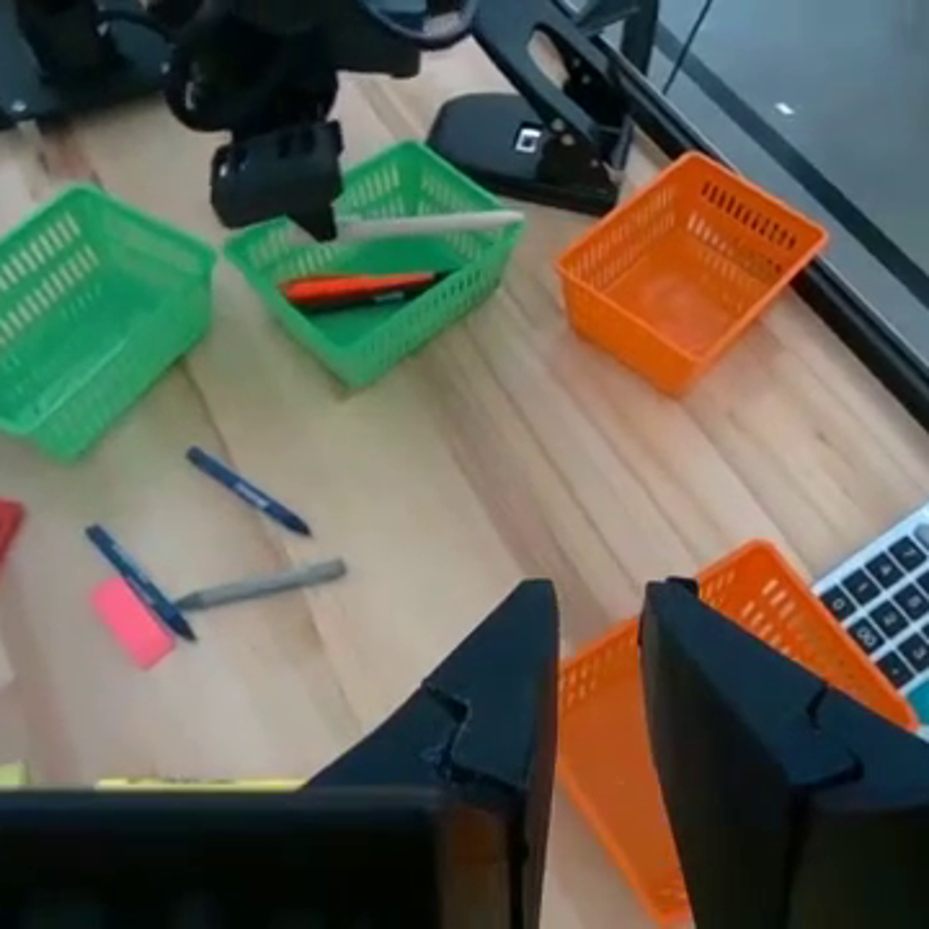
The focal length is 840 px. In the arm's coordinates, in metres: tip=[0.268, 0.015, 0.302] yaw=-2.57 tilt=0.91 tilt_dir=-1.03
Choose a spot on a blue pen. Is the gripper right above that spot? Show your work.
Blue pen: at (210, 465)
Going straight down, the gripper lands at: (520, 879)
Error right in the picture ≈ -0.179 m
Error up in the picture ≈ 0.210 m
Picture right, in the arm's axes = (cos(yaw), sin(yaw)) = (cos(-2.57), sin(-2.57)) = (-0.841, -0.541)
Picture up, in the arm's axes = (-sin(yaw), cos(yaw)) = (0.541, -0.841)
Move = error right * picture right + error up * picture up = -0.179 * (-0.841, -0.541) + 0.210 * (0.541, -0.841) = (0.264, -0.080) m
Target = tip + move = (0.268, 0.015) + (0.264, -0.080) = (0.532, -0.065) m
Distance to move = sqrt(0.264^2 + (-0.080)^2) = 0.276 m
Lined up (within 0.02 m)? 0.276 >= 0.02, so no
